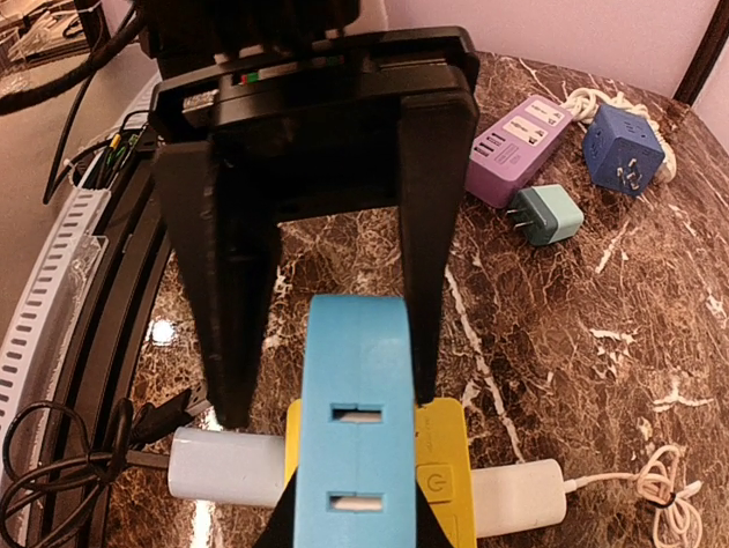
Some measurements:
- The spot at pixel (265,300) is it farther from camera than the spot at pixel (191,508)? (yes/no)
- no
- Estimate the depth separation of the spot at pixel (527,44) relative to the spot at pixel (619,530). Use centimeters.
- 33.6 centimeters
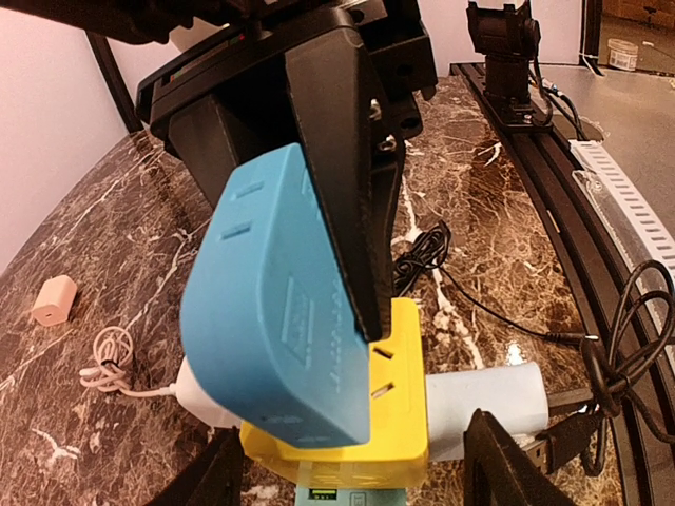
- The spot at pixel (536,268) is it farther from camera than the spot at pixel (154,217)? (yes/no)
- no
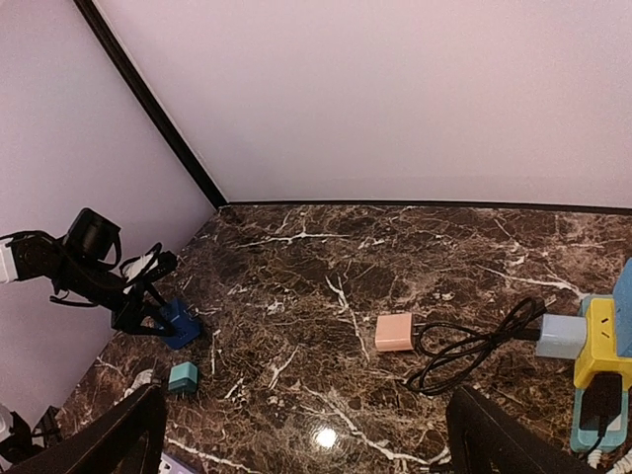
- The spot at pixel (455,395) is it farther from camera than the spot at pixel (506,438)? (yes/no)
- yes
